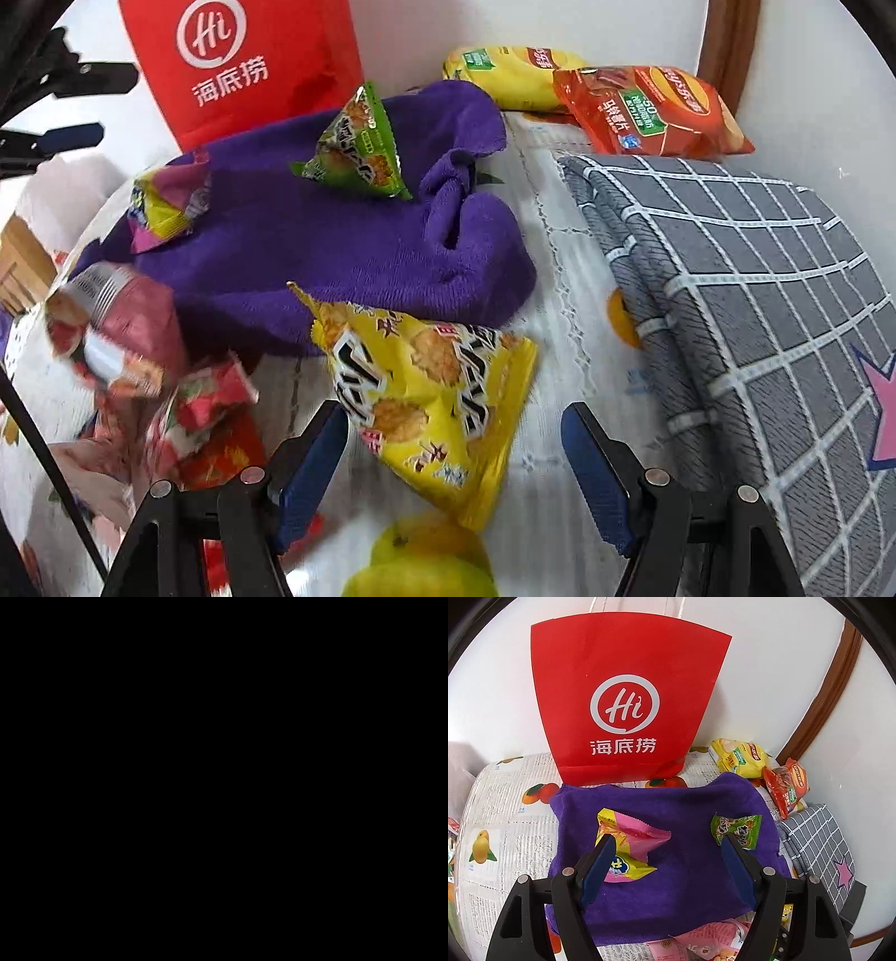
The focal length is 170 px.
Prompt: How far does the green packet @ (x=736, y=829) lie from the point of view of this shot? Don't use digits.
Response: Nine inches.

Prompt: Estimate how far from the lens the red paper bag @ (x=627, y=709) is. Don't use digits.
Response: Seven inches.

Prompt: I need to know: is the pink-and-yellow packet @ (x=632, y=840) nearer the camera than pixel (x=639, y=786) is?
Response: Yes.

Prompt: need distance the pink-and-yellow packet @ (x=632, y=840) to pixel (x=665, y=903)
Don't use digits.
Response: Four inches.

